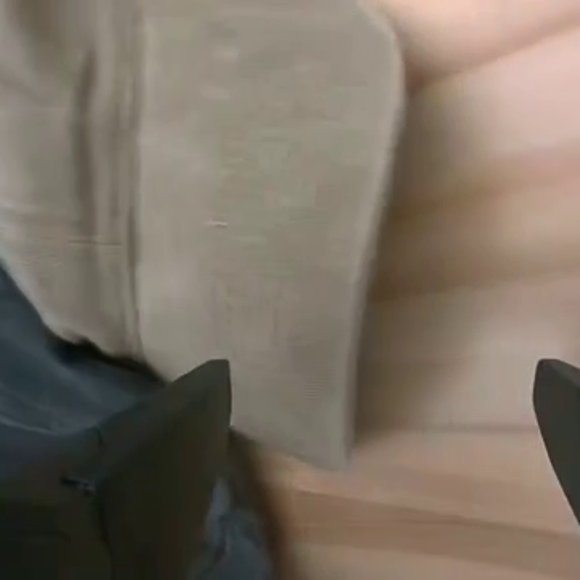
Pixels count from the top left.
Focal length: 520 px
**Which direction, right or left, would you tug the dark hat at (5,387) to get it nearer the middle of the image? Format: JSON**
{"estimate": "right"}

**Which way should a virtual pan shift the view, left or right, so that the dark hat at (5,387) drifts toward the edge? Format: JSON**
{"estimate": "right"}

